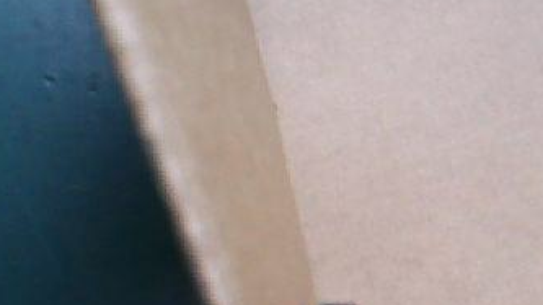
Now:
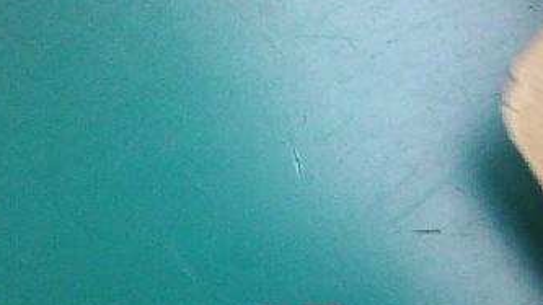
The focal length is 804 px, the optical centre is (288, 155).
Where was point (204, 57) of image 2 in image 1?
out of view
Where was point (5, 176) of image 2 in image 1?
out of view
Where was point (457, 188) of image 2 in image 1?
out of view
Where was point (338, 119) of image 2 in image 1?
out of view
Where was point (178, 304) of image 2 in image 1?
out of view
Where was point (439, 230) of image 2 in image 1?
out of view
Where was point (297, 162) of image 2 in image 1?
out of view
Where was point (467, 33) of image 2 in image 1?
out of view
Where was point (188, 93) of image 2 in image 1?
out of view
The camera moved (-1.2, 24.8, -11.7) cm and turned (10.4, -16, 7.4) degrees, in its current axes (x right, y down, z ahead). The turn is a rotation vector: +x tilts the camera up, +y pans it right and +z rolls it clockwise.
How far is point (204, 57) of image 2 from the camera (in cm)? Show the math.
In image 1: out of view, so can't triangulate
Depth by eye ≈ 29.9 cm
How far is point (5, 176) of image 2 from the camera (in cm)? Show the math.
In image 1: out of view, so can't triangulate
Depth by eye ≈ 30.3 cm
